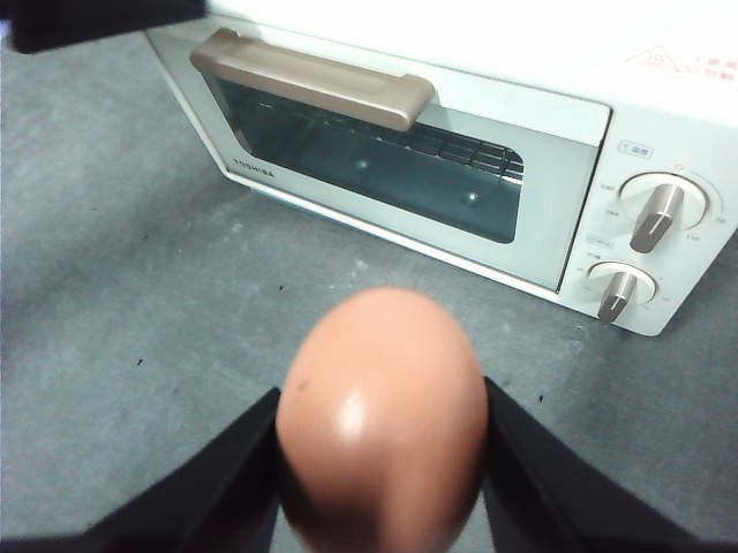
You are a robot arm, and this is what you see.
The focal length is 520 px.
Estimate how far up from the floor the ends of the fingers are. 23.4 centimetres.
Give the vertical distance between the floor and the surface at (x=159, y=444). 0.0 centimetres.
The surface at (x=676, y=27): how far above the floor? 20.2 centimetres.
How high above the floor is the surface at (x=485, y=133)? 16.2 centimetres.
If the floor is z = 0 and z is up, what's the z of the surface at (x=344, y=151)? 2.0 centimetres.
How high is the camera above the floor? 35.4 centimetres.
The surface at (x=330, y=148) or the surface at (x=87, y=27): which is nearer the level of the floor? The surface at (x=330, y=148).
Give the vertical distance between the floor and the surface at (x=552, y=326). 0.0 centimetres.
